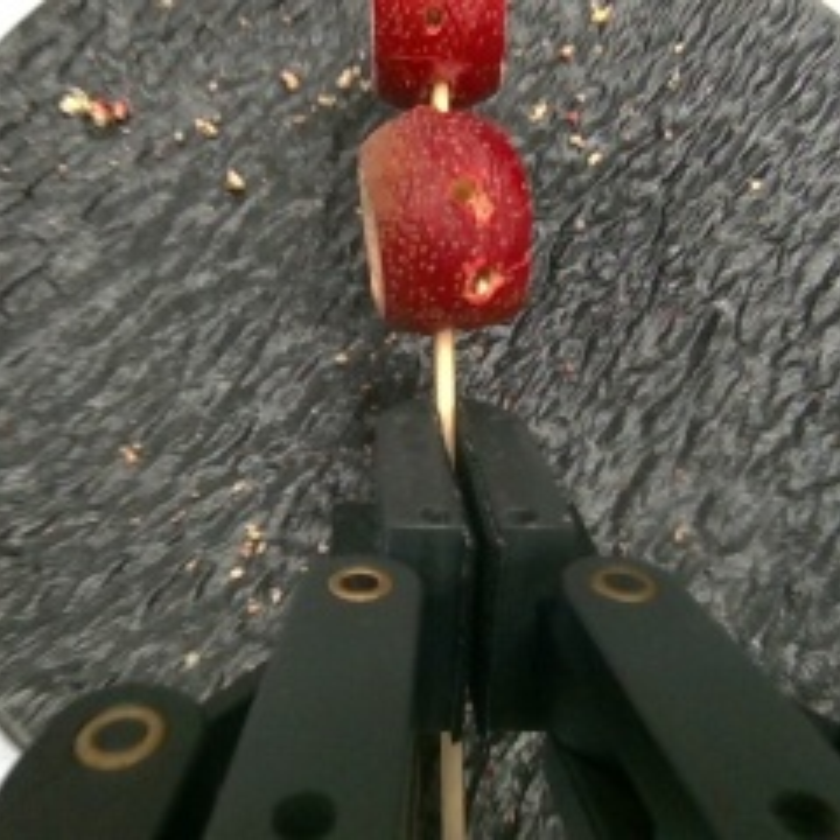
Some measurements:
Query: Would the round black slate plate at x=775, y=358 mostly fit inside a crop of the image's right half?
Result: Yes
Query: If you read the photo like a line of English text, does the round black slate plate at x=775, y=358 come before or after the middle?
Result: After
